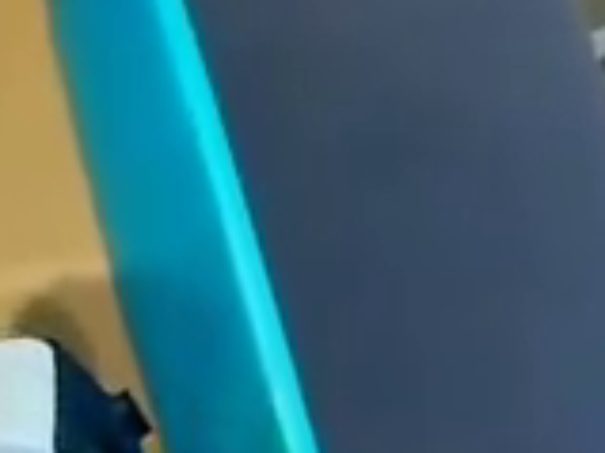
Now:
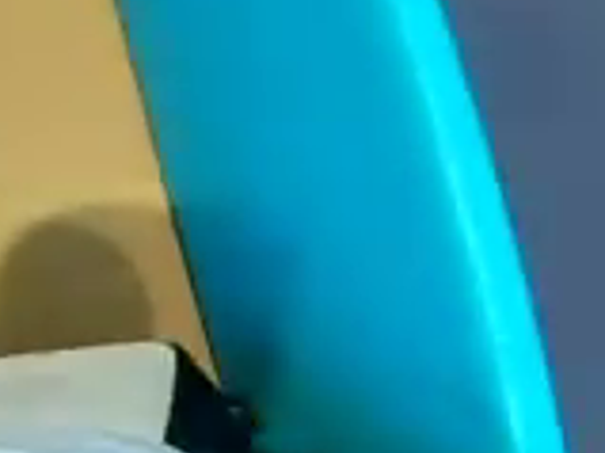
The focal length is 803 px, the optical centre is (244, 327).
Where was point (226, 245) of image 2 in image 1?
[153, 309]
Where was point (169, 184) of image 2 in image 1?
[112, 261]
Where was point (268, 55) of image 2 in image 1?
[160, 191]
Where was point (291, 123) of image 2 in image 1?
[172, 234]
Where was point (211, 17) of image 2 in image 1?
[130, 157]
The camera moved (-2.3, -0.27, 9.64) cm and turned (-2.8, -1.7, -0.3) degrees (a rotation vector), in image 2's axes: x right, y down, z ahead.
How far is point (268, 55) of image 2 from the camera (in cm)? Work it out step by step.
Same point in image 1: (160, 191)
Lens distortion: too large to triangulate
Estimated depth ≈ 14.4 cm
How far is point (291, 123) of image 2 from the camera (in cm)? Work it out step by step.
Same point in image 1: (172, 234)
Lens distortion: small
With the camera's turn undone = (172, 234) rotated by (2.8, 1.7, 0.3) degrees = (196, 194)
Parallax in x = 196 − 291 = -95 px
Pixels from centre = 196 − 244 = -48 px
Depth = (focal length × move right − pixels from centre × move ahead) ÷ parallax = (803 × (-2.3) − (-48) × 9.64) ÷ (-95) = (-1846.9 − (-462.72)) ÷ (-95) = -1384.18 ÷ (-95) = 14.6 cm
